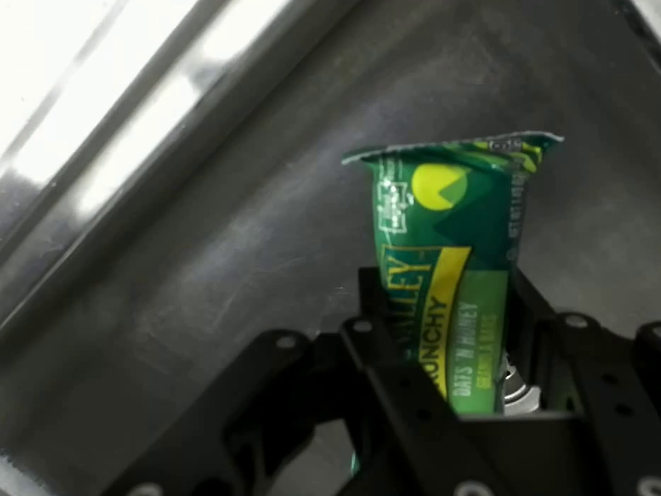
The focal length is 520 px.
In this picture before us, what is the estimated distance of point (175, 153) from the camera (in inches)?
8.23

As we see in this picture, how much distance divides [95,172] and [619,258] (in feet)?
0.951

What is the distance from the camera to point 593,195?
0.298 metres

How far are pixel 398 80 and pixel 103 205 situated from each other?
169 mm

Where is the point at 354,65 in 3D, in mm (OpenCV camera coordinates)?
(13, -101, 286)

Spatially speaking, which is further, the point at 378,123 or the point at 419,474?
the point at 378,123

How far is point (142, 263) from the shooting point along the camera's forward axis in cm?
35.2

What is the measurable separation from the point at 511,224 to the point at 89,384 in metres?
0.309

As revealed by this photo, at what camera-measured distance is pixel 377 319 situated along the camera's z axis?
0.129 metres

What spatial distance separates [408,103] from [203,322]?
0.697 feet

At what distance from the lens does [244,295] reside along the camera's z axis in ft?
1.208

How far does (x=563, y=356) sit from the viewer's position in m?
0.107

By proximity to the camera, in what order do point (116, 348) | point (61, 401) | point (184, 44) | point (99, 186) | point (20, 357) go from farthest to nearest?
point (116, 348) → point (61, 401) → point (20, 357) → point (99, 186) → point (184, 44)

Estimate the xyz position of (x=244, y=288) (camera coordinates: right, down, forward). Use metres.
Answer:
(-0.061, 0.028, 0.366)

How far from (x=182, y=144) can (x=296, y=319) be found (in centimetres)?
19.6

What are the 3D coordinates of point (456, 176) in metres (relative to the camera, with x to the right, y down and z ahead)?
(0.033, -0.018, 0.132)

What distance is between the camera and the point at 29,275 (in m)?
0.232

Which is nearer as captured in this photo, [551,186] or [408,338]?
[408,338]

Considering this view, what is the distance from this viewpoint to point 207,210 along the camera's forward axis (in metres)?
0.336

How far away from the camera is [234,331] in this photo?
38.3cm

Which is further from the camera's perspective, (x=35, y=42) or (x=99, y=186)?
(x=99, y=186)

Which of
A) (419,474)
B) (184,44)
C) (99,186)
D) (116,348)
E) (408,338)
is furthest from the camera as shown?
(116,348)

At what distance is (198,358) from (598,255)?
0.287 metres
